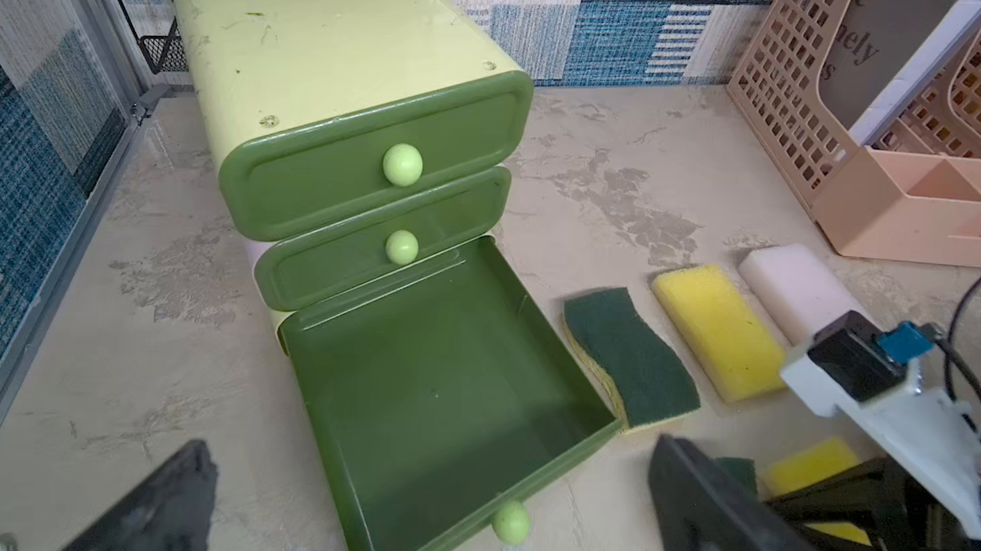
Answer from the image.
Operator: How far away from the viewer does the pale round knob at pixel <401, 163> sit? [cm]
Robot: 27.2
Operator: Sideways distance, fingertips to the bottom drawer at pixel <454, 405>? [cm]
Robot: right 1.1
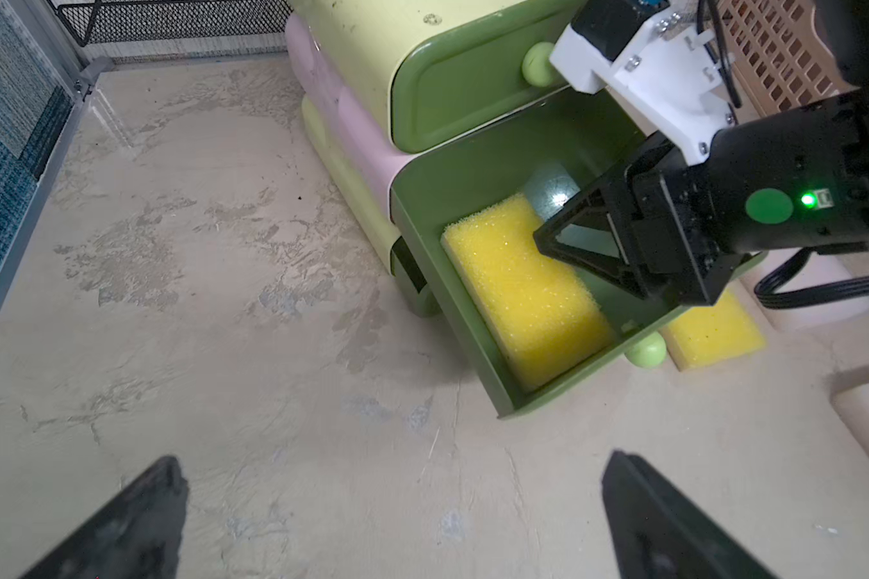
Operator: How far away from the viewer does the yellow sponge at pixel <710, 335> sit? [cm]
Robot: 34.3
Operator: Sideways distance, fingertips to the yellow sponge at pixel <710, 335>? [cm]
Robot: right 24.6
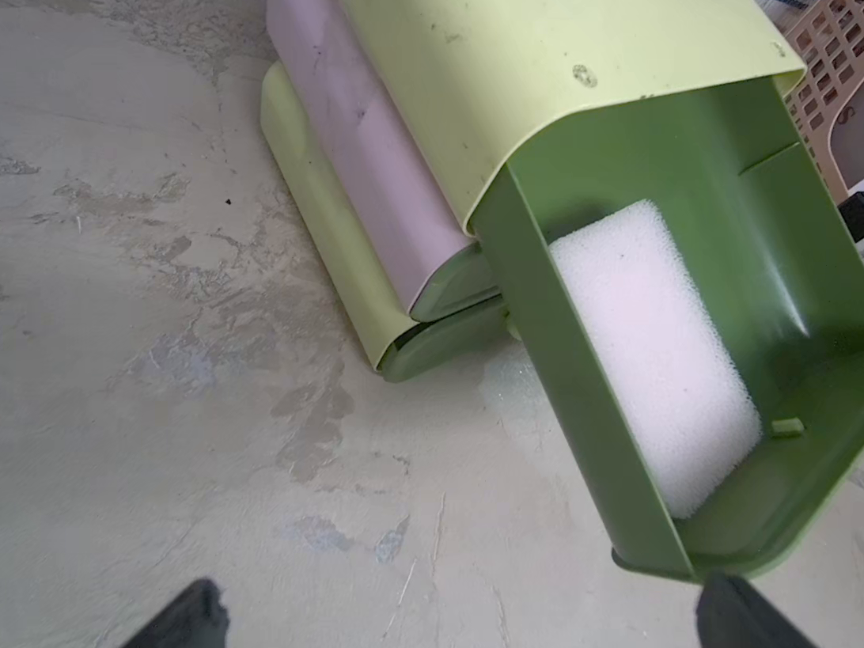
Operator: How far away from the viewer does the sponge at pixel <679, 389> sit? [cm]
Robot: 21.5
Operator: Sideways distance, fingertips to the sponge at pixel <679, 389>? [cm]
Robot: right 8.4
